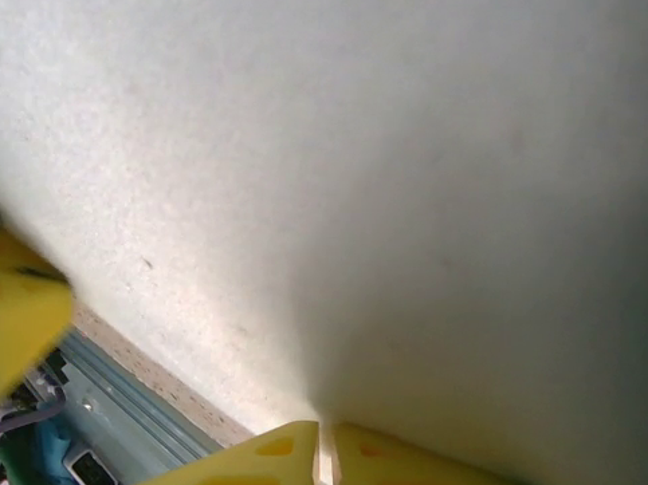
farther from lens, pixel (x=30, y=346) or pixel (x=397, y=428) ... Pixel (x=30, y=346).
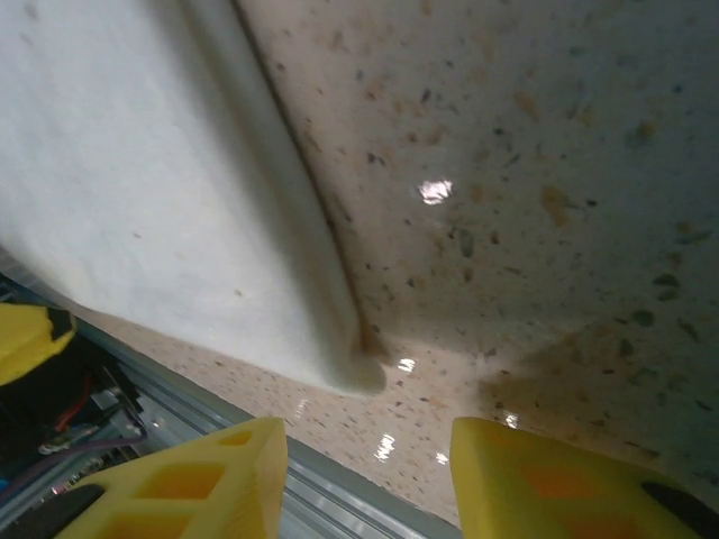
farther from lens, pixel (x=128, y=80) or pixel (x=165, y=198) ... Pixel (x=165, y=198).
